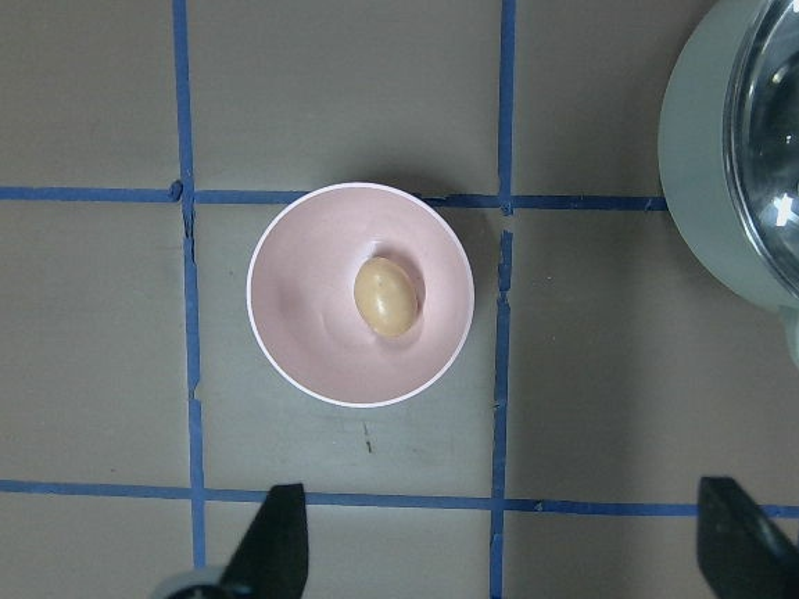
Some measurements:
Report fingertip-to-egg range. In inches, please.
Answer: 12
